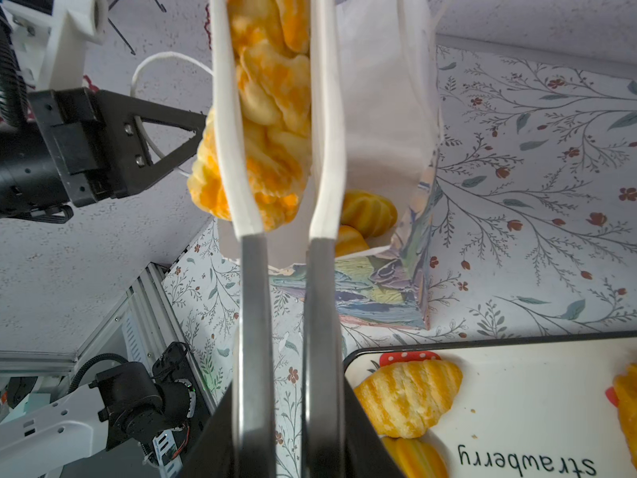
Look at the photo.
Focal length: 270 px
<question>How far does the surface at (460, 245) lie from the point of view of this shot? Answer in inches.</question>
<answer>About 15.0 in.</answer>
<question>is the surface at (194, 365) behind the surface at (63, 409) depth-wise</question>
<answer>Yes.</answer>
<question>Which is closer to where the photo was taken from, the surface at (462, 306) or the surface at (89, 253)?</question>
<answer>The surface at (462, 306).</answer>
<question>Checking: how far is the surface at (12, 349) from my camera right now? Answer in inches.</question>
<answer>About 19.4 in.</answer>
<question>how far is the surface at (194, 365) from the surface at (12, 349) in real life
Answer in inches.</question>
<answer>About 16.2 in.</answer>
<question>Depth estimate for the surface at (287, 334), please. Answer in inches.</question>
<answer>About 16.7 in.</answer>
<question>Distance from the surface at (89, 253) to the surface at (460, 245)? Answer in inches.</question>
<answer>About 26.4 in.</answer>
